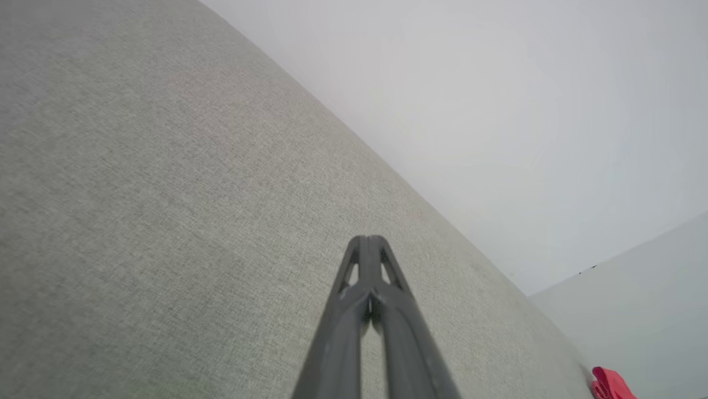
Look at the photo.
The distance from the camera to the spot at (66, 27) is 0.207 meters.
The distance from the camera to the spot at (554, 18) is 0.432 meters.
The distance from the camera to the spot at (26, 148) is 0.148 meters.
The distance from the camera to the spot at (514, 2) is 0.430 meters.
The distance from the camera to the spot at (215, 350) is 0.158 meters.
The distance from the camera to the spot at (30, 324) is 0.118 meters.
